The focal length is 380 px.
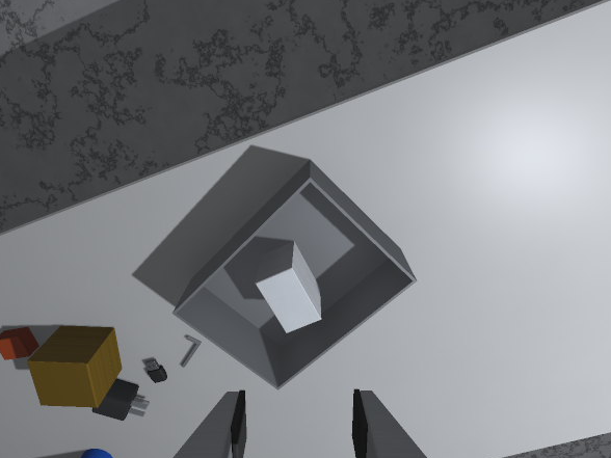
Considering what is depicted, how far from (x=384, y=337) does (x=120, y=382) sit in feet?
1.040

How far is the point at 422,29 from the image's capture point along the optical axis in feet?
2.869

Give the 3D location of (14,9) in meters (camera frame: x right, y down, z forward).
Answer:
(-0.646, -0.485, 0.868)

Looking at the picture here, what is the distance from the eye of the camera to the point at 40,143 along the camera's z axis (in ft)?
3.220

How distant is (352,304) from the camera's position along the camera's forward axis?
0.383 meters

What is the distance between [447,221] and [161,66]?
2.635ft

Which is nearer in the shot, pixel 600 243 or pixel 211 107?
pixel 600 243

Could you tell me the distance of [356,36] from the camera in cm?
88.1

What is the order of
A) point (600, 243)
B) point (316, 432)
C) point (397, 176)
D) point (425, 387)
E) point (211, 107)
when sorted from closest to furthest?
point (397, 176) < point (600, 243) < point (425, 387) < point (316, 432) < point (211, 107)

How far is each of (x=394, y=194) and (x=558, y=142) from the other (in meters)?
0.153

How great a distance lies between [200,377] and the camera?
1.511ft

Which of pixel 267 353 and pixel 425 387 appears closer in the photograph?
pixel 267 353

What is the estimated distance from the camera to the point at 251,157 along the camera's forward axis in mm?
357

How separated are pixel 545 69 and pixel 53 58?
1.011 metres

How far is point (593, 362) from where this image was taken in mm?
447

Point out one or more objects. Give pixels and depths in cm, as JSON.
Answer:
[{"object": "block", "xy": [289, 287], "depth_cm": 34.1}, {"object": "hex key", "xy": [192, 350], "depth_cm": 43.9}, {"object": "plug", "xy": [156, 371], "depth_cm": 44.6}, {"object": "bin", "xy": [328, 259], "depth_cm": 39.4}]

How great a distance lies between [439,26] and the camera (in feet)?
2.860

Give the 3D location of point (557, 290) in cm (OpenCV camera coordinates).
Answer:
(27.0, 6.6, 40.9)
